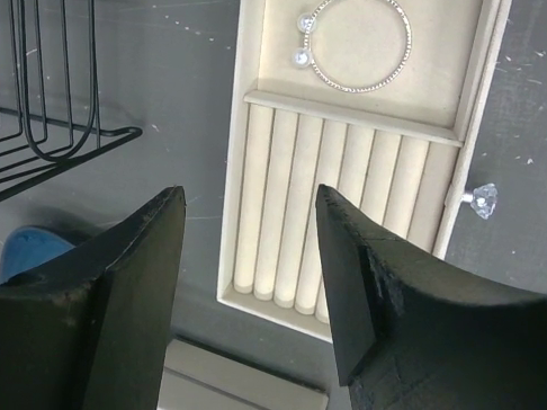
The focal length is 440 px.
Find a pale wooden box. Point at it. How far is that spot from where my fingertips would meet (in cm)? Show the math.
Where the fingertips would meet: pixel (248, 198), depth ≈ 14.9 cm
Pale wooden box: pixel (393, 146), depth ≈ 24.7 cm
Forward = object depth − fingertip depth = 24.7 − 14.9 = 9.8 cm
Right of the fingertips ≈ 8.2 cm
Down from the fingertips ≈ -1.6 cm
Distance = √(forward² + right² + down²) = √(9.8² + 8.2² + (-1.6)²) = 12.9 cm
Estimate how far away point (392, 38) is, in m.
0.242
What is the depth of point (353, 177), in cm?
26.1
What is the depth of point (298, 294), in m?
0.298
